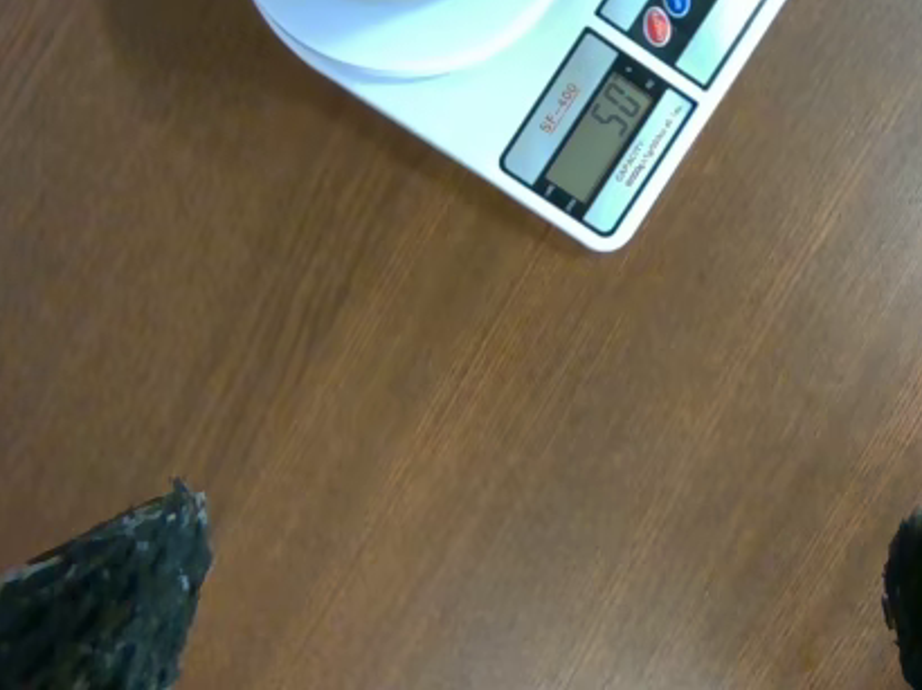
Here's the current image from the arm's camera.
Is the scale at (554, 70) within 10 millimeters of the gripper's line of approach?
No.
